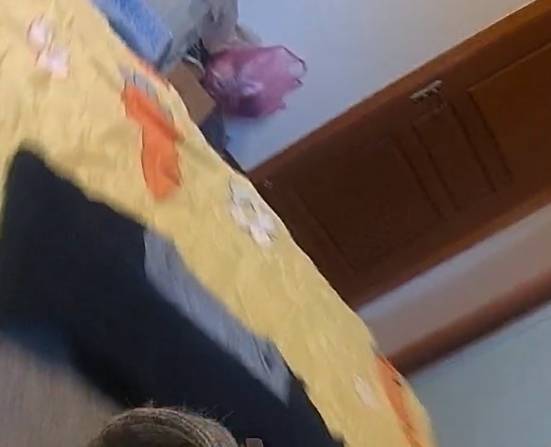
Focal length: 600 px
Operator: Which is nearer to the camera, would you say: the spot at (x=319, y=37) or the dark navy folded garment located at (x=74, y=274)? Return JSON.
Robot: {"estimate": "dark navy folded garment located at (x=74, y=274)"}
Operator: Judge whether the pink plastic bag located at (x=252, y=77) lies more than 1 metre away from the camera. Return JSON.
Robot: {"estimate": true}
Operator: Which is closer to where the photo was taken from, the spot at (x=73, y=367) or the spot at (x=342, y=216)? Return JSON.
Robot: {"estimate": "spot at (x=73, y=367)"}
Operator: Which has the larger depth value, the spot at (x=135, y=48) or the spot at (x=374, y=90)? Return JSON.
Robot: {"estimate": "spot at (x=374, y=90)"}
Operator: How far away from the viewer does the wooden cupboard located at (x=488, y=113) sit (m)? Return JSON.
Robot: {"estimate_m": 2.5}
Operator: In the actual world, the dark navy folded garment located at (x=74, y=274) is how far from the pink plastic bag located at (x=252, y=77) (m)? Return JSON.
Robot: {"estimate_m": 1.8}
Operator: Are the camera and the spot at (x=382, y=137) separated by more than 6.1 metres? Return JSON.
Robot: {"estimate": false}
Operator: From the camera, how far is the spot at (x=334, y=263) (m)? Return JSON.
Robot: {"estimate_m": 2.8}
